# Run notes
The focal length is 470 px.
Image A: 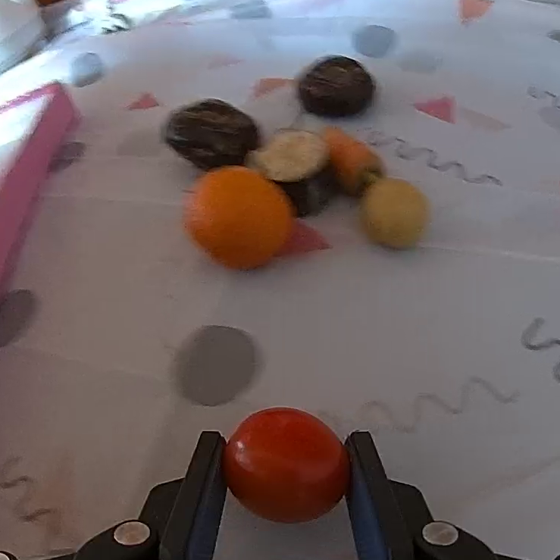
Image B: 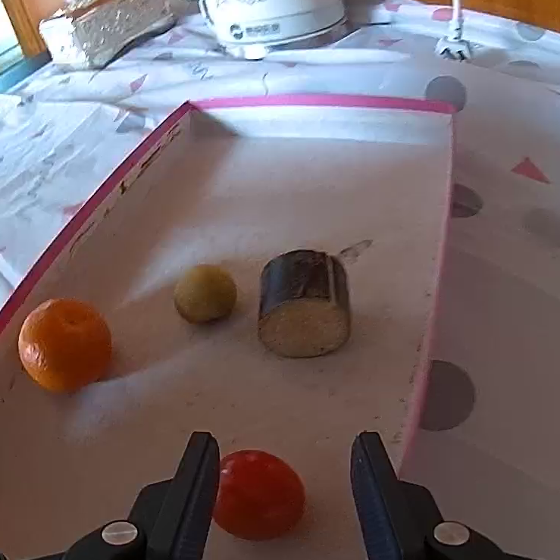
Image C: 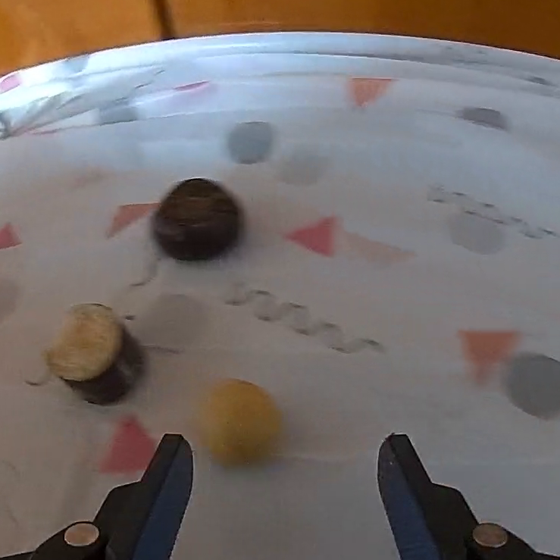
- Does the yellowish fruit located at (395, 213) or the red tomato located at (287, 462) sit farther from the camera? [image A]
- The yellowish fruit
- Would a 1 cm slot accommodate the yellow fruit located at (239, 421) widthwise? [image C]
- No
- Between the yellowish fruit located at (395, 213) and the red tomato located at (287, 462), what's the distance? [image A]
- 10.4 cm
